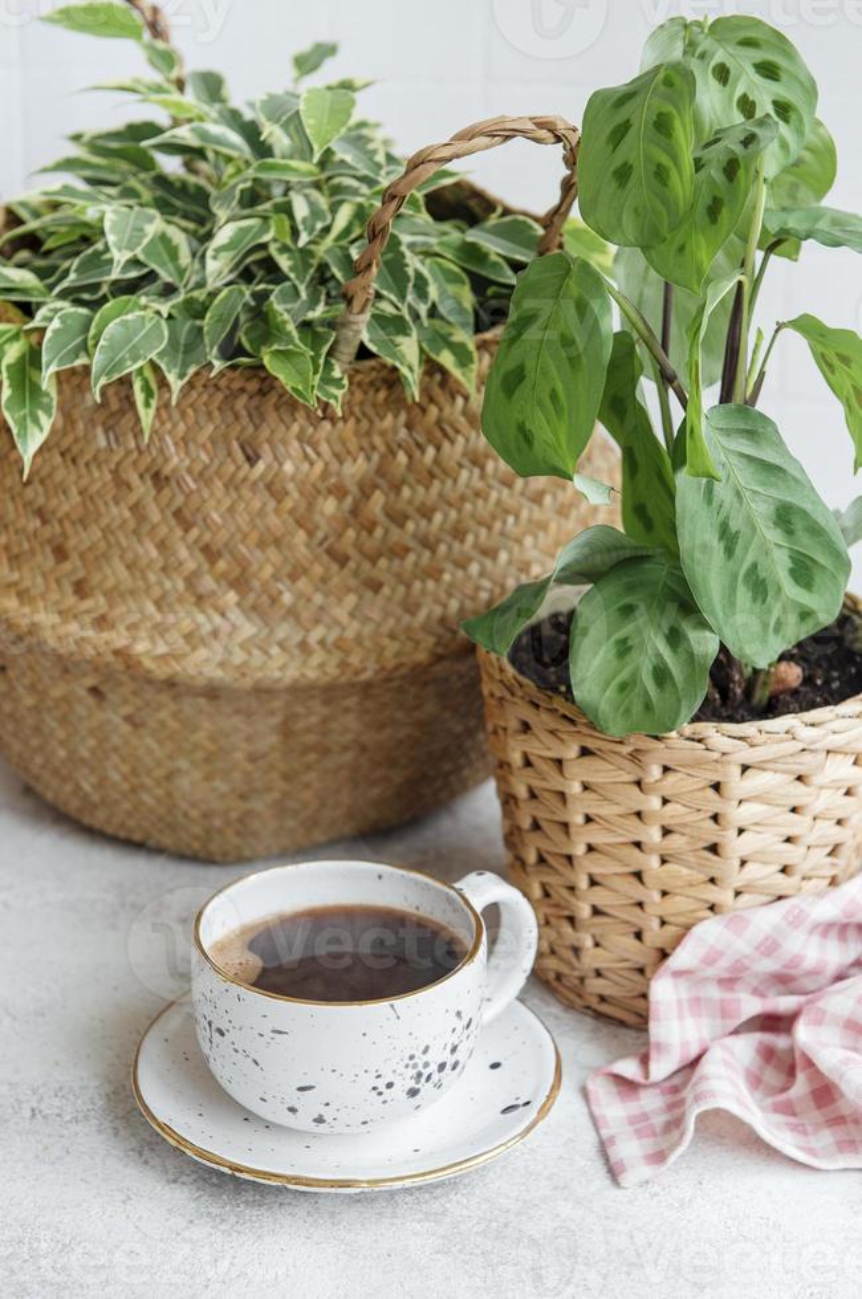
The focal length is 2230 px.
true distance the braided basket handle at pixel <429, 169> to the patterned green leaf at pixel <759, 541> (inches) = 7
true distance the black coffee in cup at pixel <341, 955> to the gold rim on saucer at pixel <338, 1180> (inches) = 3
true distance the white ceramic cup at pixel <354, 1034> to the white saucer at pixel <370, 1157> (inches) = 2
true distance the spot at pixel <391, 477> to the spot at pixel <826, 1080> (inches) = 12
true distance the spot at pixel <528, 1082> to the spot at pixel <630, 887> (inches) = 3
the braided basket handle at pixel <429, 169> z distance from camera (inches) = 32
